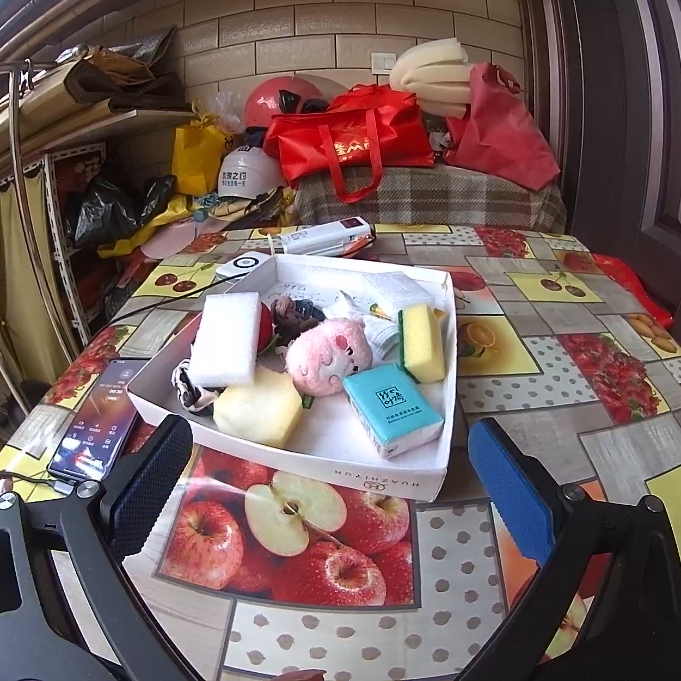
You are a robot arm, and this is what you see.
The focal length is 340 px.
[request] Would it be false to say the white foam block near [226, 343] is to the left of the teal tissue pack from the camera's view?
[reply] No.
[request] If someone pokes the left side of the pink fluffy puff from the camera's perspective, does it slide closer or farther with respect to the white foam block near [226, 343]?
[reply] Farther.
